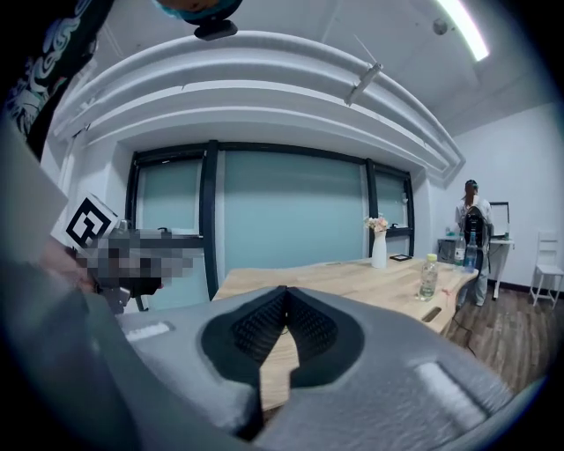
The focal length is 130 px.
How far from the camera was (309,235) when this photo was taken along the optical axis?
1.253 metres

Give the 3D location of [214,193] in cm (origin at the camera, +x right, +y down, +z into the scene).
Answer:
(-59.1, -25.5, 106.8)

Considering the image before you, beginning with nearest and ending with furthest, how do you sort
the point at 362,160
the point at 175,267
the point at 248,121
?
the point at 248,121, the point at 175,267, the point at 362,160

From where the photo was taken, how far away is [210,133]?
90.2 cm

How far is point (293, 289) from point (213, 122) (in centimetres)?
117.2

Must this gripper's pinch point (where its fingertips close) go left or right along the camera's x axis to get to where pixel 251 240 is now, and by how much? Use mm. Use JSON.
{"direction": "left", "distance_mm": 270}

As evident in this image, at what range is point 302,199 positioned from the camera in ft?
4.079

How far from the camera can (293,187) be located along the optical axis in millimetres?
1226

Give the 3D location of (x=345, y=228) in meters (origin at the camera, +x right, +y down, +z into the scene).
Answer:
(0.649, 0.061, 1.327)

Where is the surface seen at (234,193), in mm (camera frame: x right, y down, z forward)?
(-426, -261, 1129)

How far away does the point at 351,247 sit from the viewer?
1.342 metres

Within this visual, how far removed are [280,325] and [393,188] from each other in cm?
214.8

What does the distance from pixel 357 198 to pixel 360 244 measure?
514 millimetres

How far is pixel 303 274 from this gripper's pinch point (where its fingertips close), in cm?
68.4

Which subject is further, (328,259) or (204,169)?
(328,259)

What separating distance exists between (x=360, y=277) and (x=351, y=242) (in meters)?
0.802

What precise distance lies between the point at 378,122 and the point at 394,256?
4.156 feet

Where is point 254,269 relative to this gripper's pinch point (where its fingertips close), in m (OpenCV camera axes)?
(-0.177, 0.249, 0.710)

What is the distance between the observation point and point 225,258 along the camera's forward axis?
111.0 cm

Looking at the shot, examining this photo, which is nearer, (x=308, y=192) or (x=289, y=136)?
(x=289, y=136)

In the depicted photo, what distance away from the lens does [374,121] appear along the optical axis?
0.969 meters

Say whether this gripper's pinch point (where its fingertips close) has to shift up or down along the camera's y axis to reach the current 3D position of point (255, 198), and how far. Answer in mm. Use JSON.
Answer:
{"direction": "up", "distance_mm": 268}

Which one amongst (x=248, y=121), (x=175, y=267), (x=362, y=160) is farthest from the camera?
(x=362, y=160)

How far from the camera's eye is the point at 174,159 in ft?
3.226

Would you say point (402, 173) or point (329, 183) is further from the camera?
point (402, 173)

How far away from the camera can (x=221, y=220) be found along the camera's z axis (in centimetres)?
110.7

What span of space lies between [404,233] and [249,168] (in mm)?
2124
